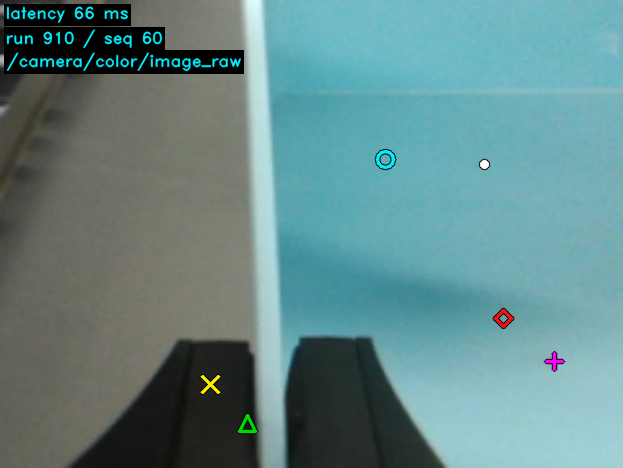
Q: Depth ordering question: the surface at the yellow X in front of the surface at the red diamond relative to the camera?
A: Yep
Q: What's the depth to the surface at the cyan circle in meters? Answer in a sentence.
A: That's 0.232 metres.
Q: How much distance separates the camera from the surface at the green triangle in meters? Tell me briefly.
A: 0.093 metres from the camera.
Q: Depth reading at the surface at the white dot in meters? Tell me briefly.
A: Approximately 0.231 metres.
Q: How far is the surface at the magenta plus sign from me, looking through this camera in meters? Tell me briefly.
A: About 0.216 metres.
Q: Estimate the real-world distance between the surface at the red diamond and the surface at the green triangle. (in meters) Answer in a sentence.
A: I'd say 0.142 metres.
